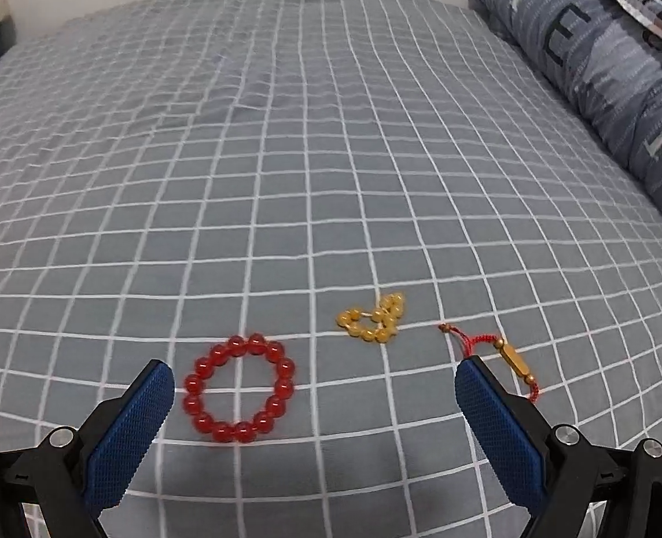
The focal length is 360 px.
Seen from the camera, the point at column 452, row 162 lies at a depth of 0.400 m.
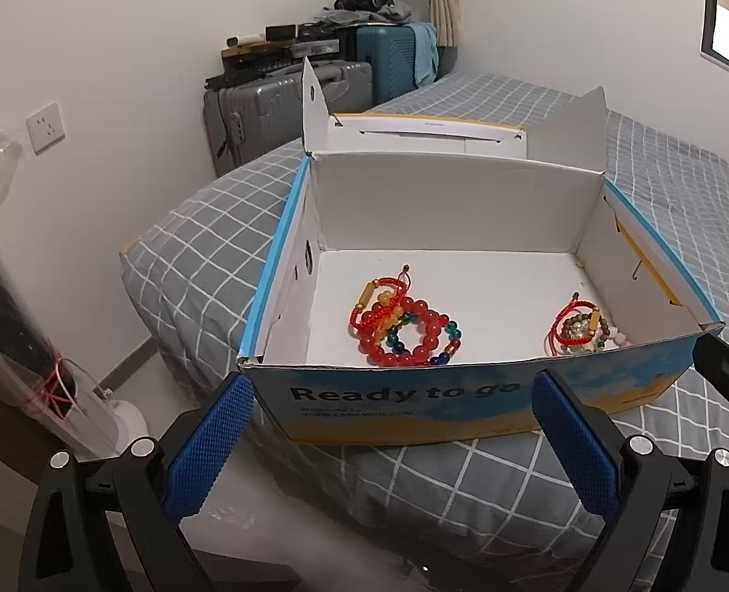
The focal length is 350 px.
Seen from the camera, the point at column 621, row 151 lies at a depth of 0.732 m.
